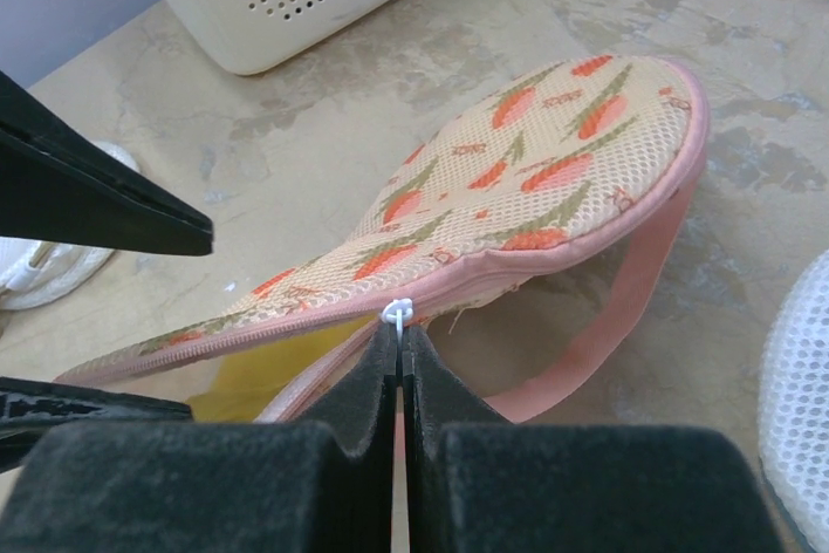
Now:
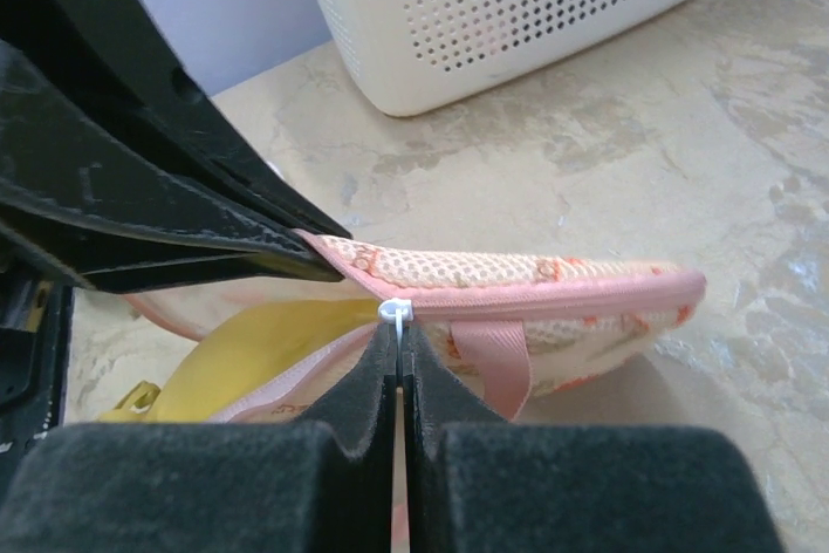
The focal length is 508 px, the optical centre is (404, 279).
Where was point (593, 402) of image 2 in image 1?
[463, 340]
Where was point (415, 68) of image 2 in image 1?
[252, 19]
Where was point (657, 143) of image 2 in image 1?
[505, 69]
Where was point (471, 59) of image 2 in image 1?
[310, 2]
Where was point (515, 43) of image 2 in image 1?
out of view
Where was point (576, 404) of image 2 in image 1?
[449, 345]
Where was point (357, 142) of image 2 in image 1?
[209, 109]
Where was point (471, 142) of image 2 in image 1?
[325, 92]
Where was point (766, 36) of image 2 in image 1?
out of view
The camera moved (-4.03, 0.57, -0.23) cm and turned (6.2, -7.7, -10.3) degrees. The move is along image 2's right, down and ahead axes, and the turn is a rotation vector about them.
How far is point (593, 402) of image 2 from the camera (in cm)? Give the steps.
Match in image 1: (463, 340)
Lens distortion: small
With the camera's turn undone = (463, 340) rotated by (-6.2, 7.7, 10.3) degrees = (518, 415)
Parallax in x = 518 - 593 = -75 px
Pixels from centre = 518 - 404 = 114 px
Depth = (focal length * move right - pixels from centre * move ahead) / parallax = (508 * (-4.03) - 114 * (-0.23)) / (-75) = (-2047.24 - (-26.22)) / (-75) = -2021.02 / (-75) = 26.9 cm
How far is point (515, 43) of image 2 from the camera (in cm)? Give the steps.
Match in image 1: out of view, so can't triangulate
Depth ≈ 42.7 cm
